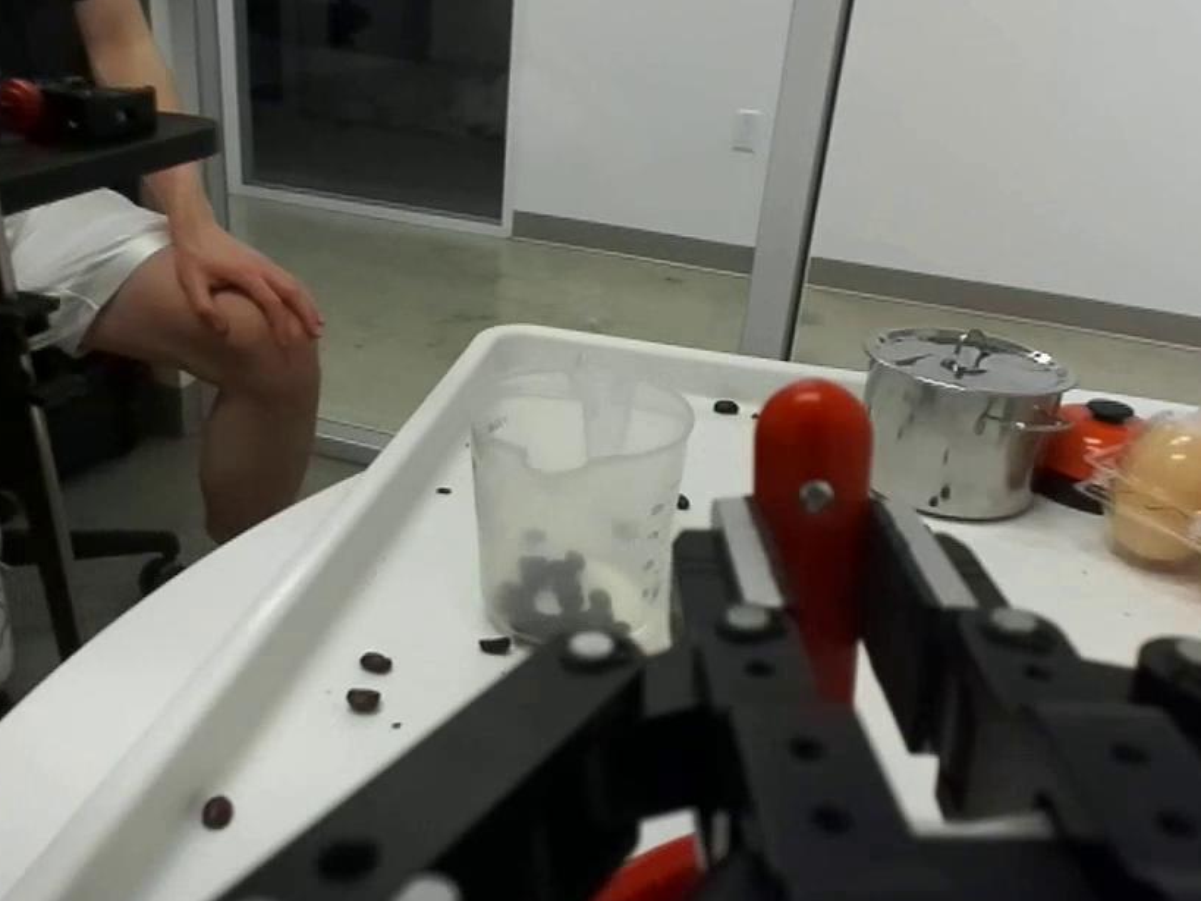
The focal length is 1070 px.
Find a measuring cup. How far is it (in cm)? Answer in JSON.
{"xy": [582, 432], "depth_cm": 42.3}
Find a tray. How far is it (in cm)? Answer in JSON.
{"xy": [255, 740], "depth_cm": 33.3}
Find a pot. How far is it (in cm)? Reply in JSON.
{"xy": [967, 392], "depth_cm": 47.7}
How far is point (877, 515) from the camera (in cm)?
16.2
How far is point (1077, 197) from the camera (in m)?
2.810
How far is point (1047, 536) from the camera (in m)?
0.495
